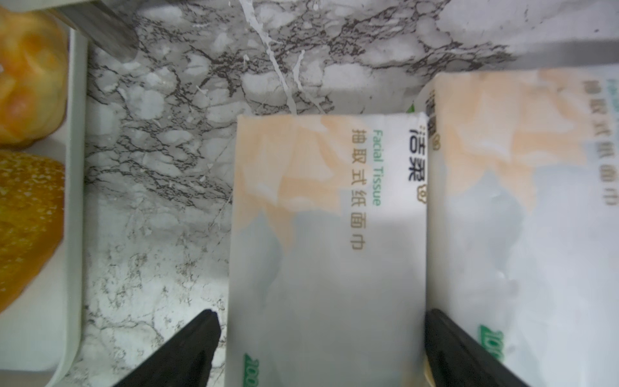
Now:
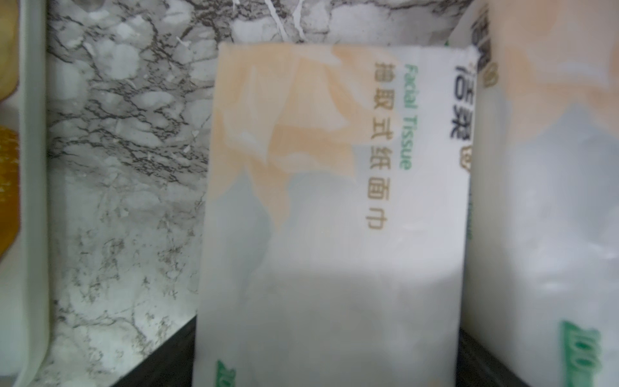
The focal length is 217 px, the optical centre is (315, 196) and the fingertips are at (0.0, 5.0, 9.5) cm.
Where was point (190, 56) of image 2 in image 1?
[207, 101]
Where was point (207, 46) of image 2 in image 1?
[221, 94]
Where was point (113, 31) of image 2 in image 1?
[143, 79]
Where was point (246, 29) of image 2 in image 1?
[254, 81]
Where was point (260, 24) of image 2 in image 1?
[265, 77]
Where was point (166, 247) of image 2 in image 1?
[183, 261]
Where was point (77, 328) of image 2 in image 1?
[104, 330]
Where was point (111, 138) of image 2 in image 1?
[138, 168]
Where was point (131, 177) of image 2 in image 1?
[155, 201]
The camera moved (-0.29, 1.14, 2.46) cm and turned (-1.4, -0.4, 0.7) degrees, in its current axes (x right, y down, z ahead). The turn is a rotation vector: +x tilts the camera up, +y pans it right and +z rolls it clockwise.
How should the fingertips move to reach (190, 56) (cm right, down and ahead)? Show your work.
Match in image 1: (207, 101)
Lens distortion: small
With the camera's turn undone = (207, 101) rotated by (1.4, 0.4, -0.7) degrees = (207, 96)
Parallax in y = 96 - 56 = 40 px
Pixels from centre = 96 - 196 = -100 px
Depth = (focal length * move down - pixels from centre * move ahead) / parallax = (217 * 1.14 - (-100) * 2.46) / 40 = (247.38 - (-246)) / 40 = 493.38 / 40 = 12.3 cm
Right of the camera ~ -7.2 cm
Down from the camera ~ -7.5 cm
From the fingertips = (right, down, depth) - fingertips = (-7.2, -7.5, 12.3) - (0.0, 5.0, 9.5) = (-7.2, -12.5, 2.8) cm
Would the fingertips close on that exact spot? no
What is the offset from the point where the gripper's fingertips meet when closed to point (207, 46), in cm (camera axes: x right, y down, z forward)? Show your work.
Match in image 1: (221, 94)
Lens distortion: small
With the camera's turn undone = (221, 94) rotated by (1.4, 0.4, -0.7) degrees = (220, 89)
Parallax in y = 89 - 46 = 43 px
Pixels from centre = 89 - 196 = -107 px
Depth = (focal length * move down - pixels from centre * move ahead) / parallax = (217 * 1.14 - (-107) * 2.46) / 43 = (247.38 - (-263.22)) / 43 = 510.6 / 43 = 11.9 cm
Right of the camera ~ -6.0 cm
Down from the camera ~ -7.8 cm
From the fingertips = (right, down, depth) - fingertips = (-6.0, -7.8, 11.9) - (0.0, 5.0, 9.5) = (-6.0, -12.8, 2.4) cm
Would the fingertips close on that exact spot? no
